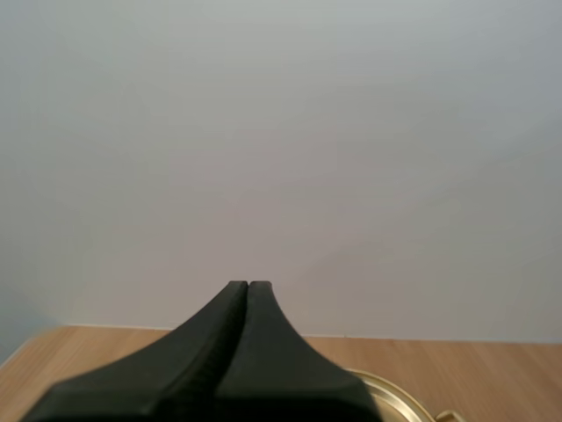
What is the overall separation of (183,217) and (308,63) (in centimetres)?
26.0

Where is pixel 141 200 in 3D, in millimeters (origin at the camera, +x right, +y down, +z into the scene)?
(-198, -13, 465)

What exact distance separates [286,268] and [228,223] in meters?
0.109

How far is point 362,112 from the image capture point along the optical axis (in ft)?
1.398

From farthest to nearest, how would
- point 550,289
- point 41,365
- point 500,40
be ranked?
point 550,289 > point 41,365 > point 500,40

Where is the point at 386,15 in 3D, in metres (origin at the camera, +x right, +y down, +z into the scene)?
(0.114, -0.223, 0.388)

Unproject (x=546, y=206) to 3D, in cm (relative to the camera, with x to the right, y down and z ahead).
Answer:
(36.7, -0.6, 47.9)

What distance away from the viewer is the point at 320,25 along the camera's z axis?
0.389m

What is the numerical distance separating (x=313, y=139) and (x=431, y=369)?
1.225ft

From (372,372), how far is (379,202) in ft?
0.795

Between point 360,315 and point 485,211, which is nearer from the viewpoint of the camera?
point 485,211

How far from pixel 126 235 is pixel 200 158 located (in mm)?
161

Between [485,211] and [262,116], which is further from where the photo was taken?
[485,211]

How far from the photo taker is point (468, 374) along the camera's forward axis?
0.491 m

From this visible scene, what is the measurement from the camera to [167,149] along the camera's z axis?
1.437 ft

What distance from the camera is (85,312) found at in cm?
53.2

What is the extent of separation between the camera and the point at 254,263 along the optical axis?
50.4 cm

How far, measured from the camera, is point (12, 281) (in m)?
0.509

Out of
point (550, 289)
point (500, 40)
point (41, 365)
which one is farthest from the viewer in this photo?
point (550, 289)

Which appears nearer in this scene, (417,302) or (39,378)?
(39,378)

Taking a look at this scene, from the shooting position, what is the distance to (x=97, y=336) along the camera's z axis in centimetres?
52.0

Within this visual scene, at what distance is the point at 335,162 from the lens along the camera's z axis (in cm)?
44.9

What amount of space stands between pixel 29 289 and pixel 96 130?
0.283 m
